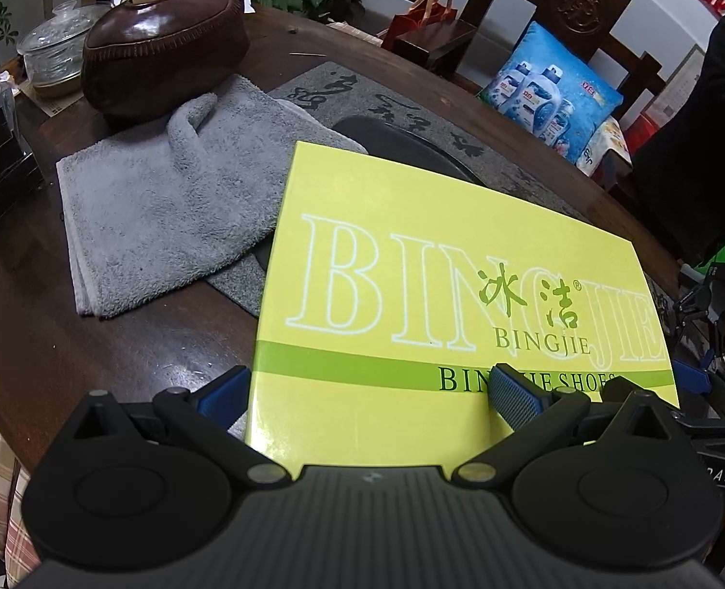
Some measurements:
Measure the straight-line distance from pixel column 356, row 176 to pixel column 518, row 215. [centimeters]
About 10.7 cm.
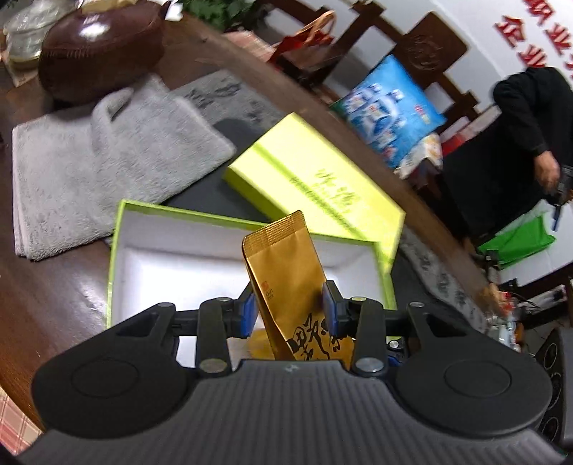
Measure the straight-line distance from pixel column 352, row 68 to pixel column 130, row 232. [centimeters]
About 138.7 cm.
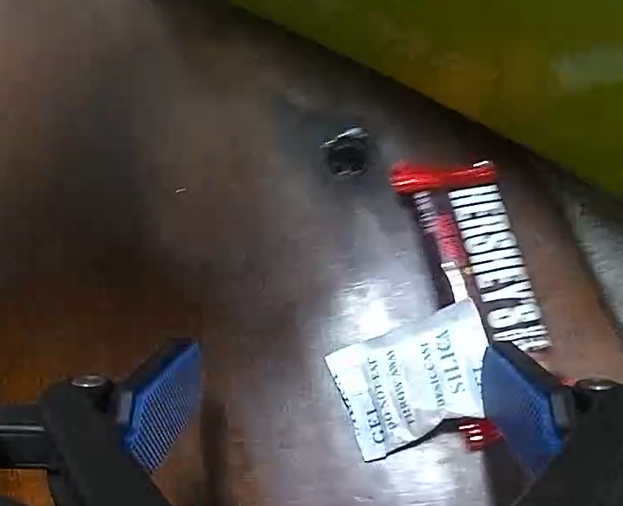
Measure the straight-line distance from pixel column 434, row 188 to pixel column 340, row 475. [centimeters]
About 9.3 cm.
